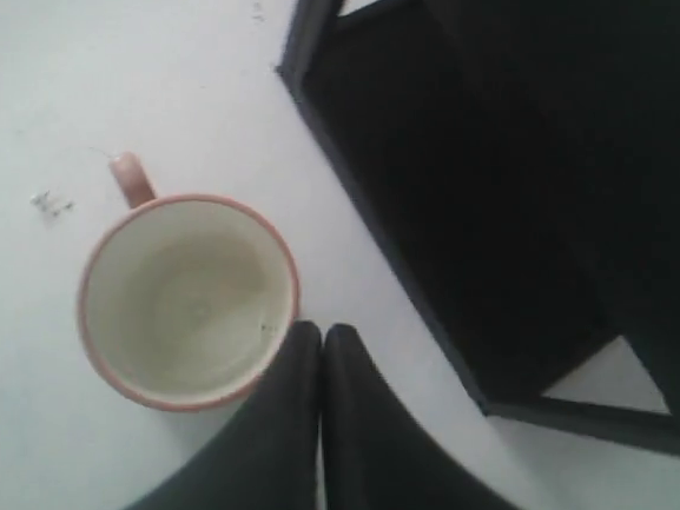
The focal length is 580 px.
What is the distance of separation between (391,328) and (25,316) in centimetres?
19.0

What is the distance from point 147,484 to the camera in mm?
285

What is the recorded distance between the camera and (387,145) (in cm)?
34.4

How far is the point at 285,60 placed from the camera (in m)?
0.332

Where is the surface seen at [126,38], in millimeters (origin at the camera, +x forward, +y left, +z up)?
(335, 124, 126)

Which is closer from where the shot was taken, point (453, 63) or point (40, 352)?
point (40, 352)

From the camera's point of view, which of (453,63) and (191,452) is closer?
(191,452)

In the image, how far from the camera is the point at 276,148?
33.5 centimetres

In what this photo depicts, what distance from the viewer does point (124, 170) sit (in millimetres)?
312

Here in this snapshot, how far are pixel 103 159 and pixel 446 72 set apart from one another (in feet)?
0.693

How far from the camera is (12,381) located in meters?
0.286

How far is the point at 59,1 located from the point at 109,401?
229 millimetres

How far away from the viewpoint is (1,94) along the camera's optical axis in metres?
0.316

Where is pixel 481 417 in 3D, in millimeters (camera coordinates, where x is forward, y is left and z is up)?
(321, -77, -88)

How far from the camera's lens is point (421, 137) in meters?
0.349

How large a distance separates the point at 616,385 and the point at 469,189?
5.47 inches

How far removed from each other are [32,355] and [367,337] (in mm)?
170

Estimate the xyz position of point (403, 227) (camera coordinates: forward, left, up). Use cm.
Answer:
(33.4, -3.7, 1.6)

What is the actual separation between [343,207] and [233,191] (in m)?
0.063

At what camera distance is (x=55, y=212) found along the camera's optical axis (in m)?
0.307
